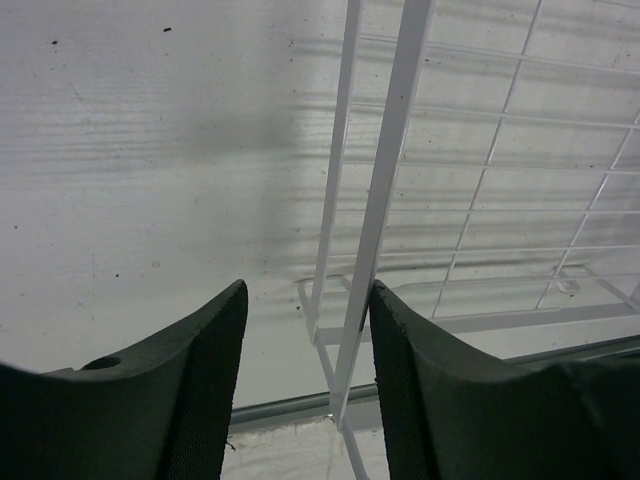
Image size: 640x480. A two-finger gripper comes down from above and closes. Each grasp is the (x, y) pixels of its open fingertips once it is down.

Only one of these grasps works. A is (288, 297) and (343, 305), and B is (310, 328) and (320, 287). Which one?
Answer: A

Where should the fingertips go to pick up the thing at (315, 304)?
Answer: [[299, 298], [334, 302]]

